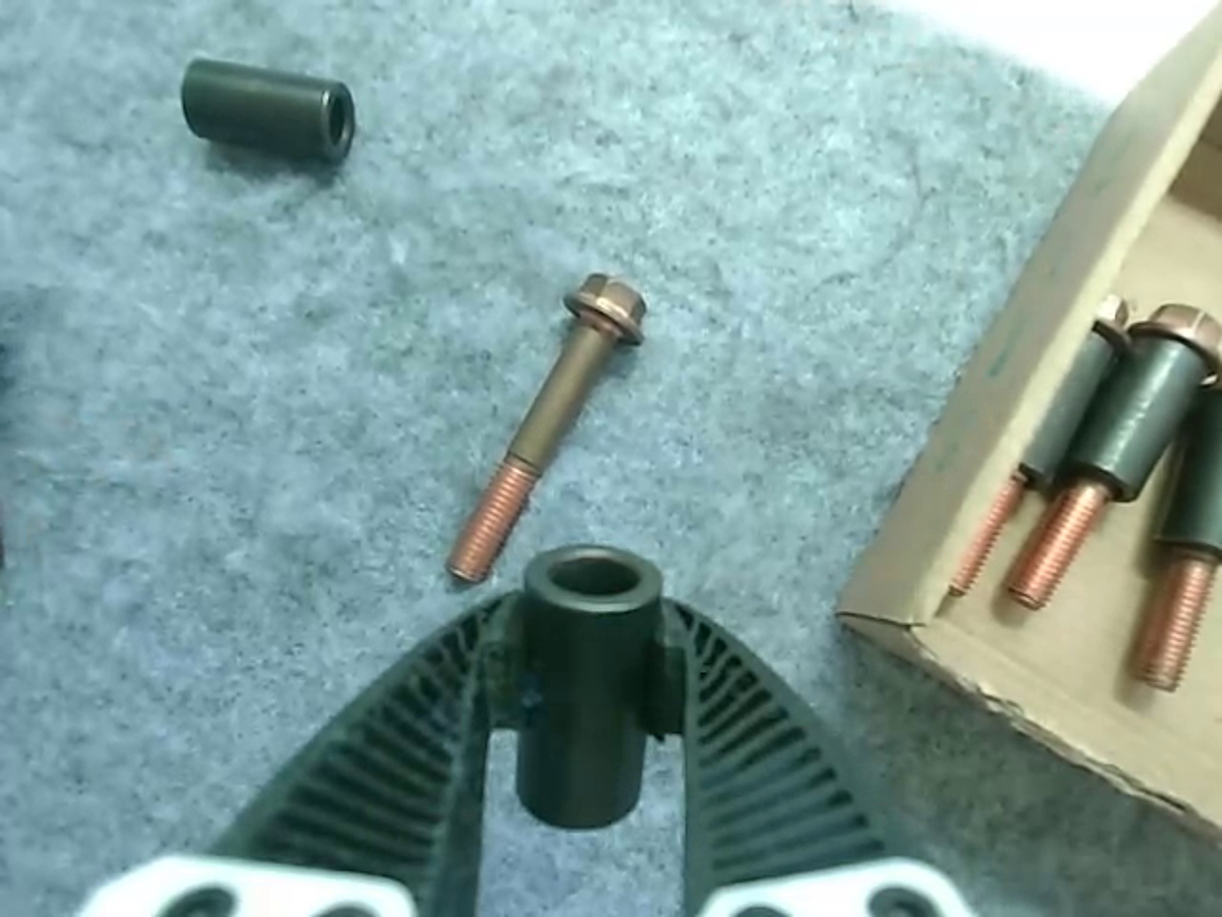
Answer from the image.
If the aim is to nudge the copper-coloured hex-head bolt near (608, 310) so it ends up further from the dark cylindrical metal sleeve near (277, 113), should the gripper contact the copper-coloured hex-head bolt near (608, 310) on its right or left side from the camera's perspective?
left

An arrow drawn on the photo from the dark cylindrical metal sleeve near (277, 113) to the copper-coloured hex-head bolt near (608, 310) points which way horizontally, left or right?
right

